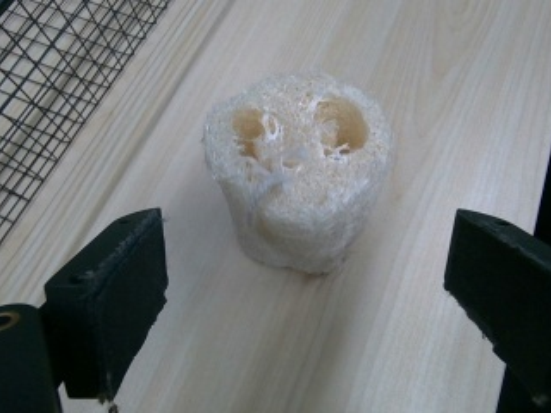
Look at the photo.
**Question:** Tell me the distance from the camera to the loofah @ column 300, row 178. Answer in mm. Use a full sentence.
**Answer:** The distance from the camera to the loofah @ column 300, row 178 comes out to 111mm.

**Question:** Which is closer to the camera if you compare the spot at column 107, row 35 and the spot at column 503, row 331? Use a full sentence.
**Answer:** In the comparison between the spot at column 107, row 35 and the spot at column 503, row 331, the closer to the camera is the spot at column 503, row 331.

**Question:** The spot at column 252, row 384 — depth, in mm? Use a full sentence.
**Answer:** Relative to the camera, the spot at column 252, row 384 sits at a depth of 169mm.

**Question:** Tell me: the spot at column 73, row 300 or the spot at column 524, row 76, which is nearer the camera? Use a full sentence.
**Answer:** Between the spot at column 73, row 300 and the spot at column 524, row 76, the one more in the foreground is the spot at column 73, row 300.

**Question:** Camera-to-spot at column 86, row 116 range, in mm? Use a full sentence.
**Answer:** In this image, the depth of the spot at column 86, row 116 is roughly 212mm.

